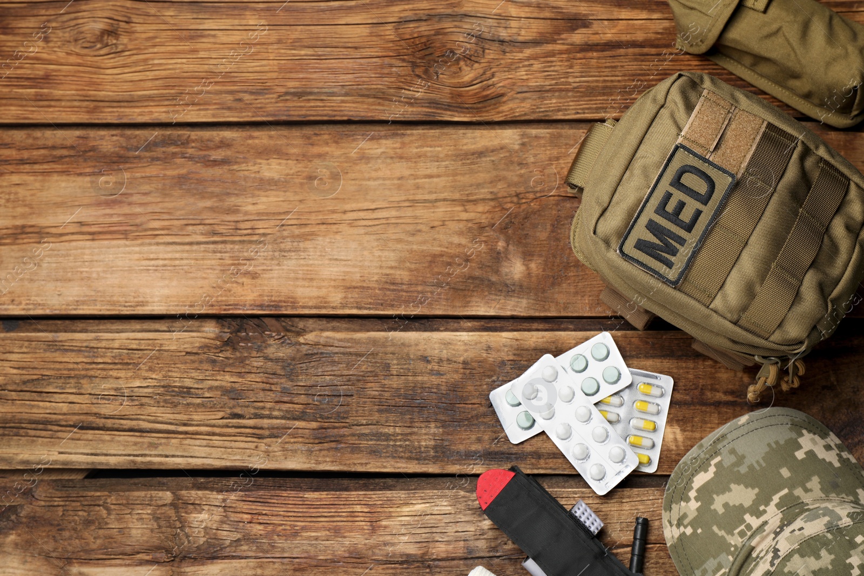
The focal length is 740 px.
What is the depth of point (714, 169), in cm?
49.1
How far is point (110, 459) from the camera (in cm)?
58.7
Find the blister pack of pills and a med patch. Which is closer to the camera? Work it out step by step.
Blister pack of pills: pixel (582, 368), depth ≈ 56.6 cm
Med patch: pixel (676, 215), depth ≈ 49.2 cm
Comparison: 49.2 < 56.6
Answer: med patch
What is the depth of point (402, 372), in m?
0.582
